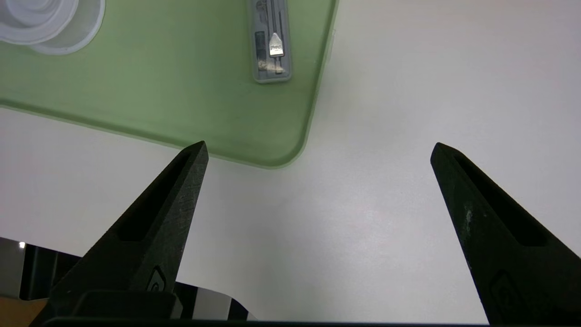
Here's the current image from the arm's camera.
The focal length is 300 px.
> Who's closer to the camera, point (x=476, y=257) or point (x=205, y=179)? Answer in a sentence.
Point (x=476, y=257) is in front.
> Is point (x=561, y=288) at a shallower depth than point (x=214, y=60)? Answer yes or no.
Yes.
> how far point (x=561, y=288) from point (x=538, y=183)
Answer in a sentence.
My estimate is 11.1 inches.
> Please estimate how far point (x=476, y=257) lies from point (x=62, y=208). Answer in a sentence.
They're about 14.7 inches apart.
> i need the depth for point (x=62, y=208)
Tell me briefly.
Roughly 12.2 inches.
